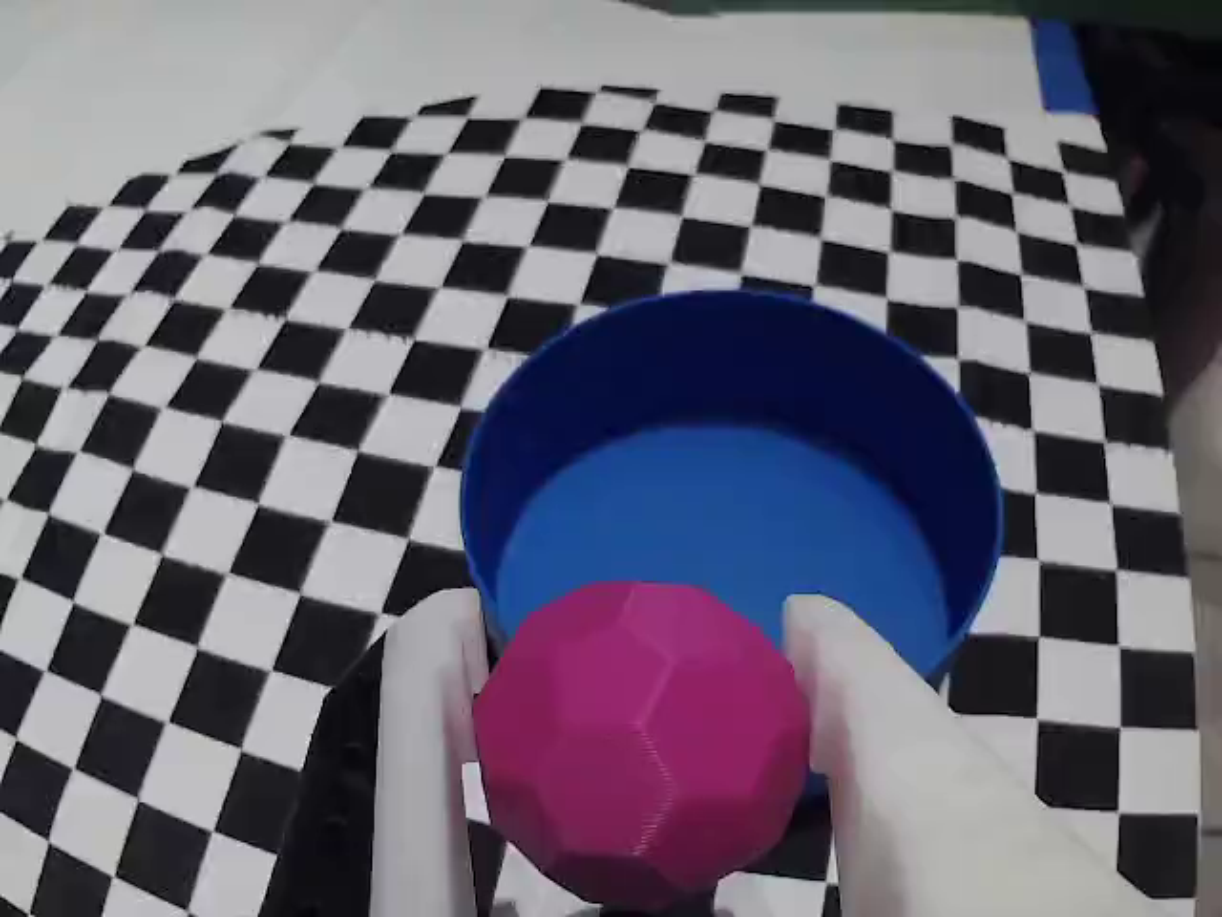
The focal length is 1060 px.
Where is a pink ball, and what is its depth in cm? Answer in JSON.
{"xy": [642, 744], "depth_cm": 9.4}
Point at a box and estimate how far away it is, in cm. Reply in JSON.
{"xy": [736, 459], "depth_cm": 24.5}
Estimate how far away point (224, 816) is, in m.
0.18
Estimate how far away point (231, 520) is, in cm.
22.9
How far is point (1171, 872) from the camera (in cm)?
18.1
